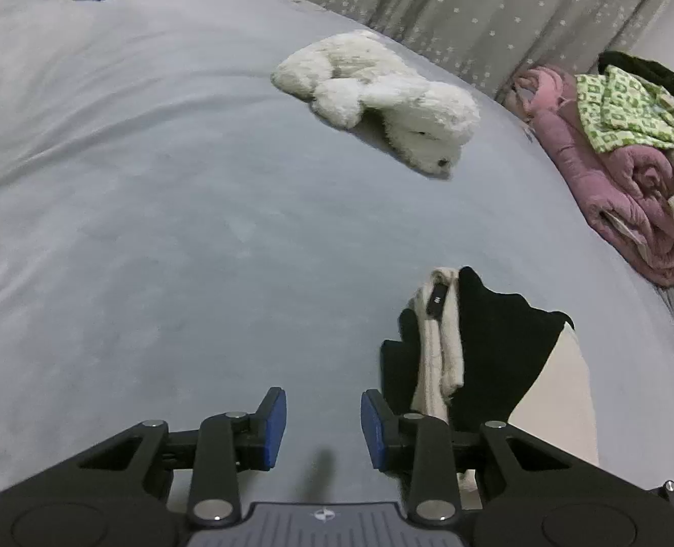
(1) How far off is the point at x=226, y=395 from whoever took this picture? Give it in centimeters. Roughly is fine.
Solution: roughly 18 centimeters
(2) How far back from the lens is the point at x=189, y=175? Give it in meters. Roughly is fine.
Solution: roughly 0.27 meters
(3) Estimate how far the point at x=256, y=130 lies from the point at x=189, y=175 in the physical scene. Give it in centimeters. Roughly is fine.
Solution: roughly 11 centimeters
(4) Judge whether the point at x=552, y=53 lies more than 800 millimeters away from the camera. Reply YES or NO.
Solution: YES
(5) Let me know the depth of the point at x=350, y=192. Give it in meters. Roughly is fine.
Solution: roughly 0.35 meters
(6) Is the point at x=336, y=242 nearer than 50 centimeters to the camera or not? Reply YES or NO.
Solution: YES
